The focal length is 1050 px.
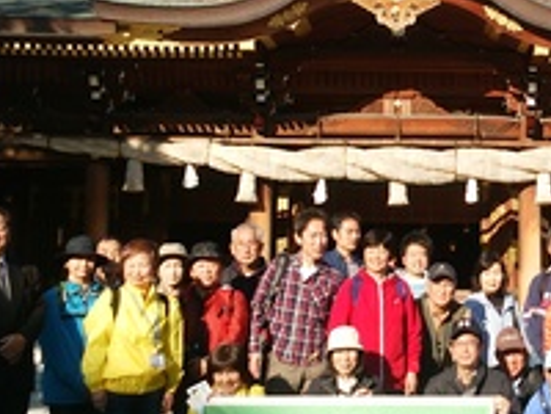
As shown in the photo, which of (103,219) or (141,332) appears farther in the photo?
(103,219)

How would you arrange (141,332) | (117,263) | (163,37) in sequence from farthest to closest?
(163,37) > (117,263) > (141,332)

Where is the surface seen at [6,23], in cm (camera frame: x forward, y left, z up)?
(1440, 337, 237)

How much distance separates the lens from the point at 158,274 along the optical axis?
651cm

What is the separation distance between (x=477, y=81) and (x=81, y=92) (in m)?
5.68

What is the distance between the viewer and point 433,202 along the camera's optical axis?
16854 mm

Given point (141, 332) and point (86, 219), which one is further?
point (86, 219)

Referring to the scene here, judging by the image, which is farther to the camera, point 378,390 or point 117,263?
point 117,263

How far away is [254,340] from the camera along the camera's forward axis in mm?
6732

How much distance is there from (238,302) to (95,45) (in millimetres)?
8323

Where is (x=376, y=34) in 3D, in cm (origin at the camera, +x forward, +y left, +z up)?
(1505, -142, 247)

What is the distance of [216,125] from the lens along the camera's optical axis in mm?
15552

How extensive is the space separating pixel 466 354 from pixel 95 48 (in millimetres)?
9565

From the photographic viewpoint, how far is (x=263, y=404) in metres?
6.00

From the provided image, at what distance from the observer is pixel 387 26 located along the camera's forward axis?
13.9 meters

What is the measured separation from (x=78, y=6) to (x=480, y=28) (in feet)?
19.5

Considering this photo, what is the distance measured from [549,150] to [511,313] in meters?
7.50

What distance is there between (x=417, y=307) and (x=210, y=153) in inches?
339

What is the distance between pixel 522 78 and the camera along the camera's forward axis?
14759 millimetres

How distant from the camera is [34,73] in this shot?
620 inches

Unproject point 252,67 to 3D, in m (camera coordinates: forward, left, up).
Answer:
(15.04, 0.31, 1.95)

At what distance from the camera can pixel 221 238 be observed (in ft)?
60.1

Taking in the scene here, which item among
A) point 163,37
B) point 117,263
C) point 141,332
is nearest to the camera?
point 141,332
